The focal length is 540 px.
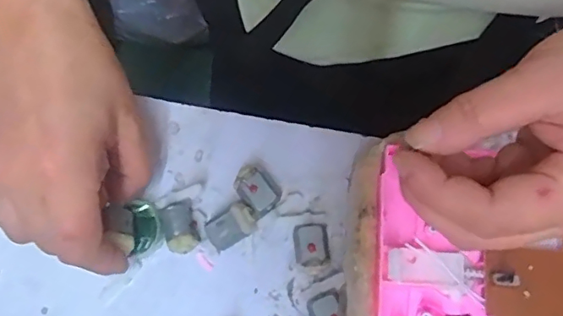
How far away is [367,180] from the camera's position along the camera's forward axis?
0.952 ft

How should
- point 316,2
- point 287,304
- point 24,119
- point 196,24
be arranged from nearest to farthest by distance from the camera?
1. point 24,119
2. point 287,304
3. point 316,2
4. point 196,24

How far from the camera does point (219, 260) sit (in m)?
0.316

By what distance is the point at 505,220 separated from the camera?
0.197 metres

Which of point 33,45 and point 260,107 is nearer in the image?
point 33,45

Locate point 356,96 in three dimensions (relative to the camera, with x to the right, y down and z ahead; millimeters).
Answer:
(59, -48, 426)

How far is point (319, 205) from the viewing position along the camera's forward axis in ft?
1.062

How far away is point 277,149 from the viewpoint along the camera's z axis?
0.333 metres

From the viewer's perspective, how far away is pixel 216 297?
12.25 inches

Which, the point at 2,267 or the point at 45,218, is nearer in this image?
the point at 45,218

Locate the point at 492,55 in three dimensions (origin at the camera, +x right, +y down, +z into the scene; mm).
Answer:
(144, -70, 368)

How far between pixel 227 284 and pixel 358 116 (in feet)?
0.597

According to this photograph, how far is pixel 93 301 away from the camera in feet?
1.025

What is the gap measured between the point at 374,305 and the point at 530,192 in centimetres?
10.2

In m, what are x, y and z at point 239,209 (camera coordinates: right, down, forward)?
(-0.024, 0.029, 0.304)

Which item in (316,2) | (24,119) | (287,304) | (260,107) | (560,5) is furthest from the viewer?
(260,107)

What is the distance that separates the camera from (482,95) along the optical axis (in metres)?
0.214

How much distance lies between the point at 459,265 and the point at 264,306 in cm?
11.1

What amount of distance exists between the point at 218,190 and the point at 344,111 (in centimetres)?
14.6

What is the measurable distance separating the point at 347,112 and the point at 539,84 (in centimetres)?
22.9

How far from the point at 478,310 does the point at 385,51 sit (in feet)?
0.627

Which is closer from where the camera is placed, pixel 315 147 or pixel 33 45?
pixel 33 45

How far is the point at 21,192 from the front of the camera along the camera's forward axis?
240mm
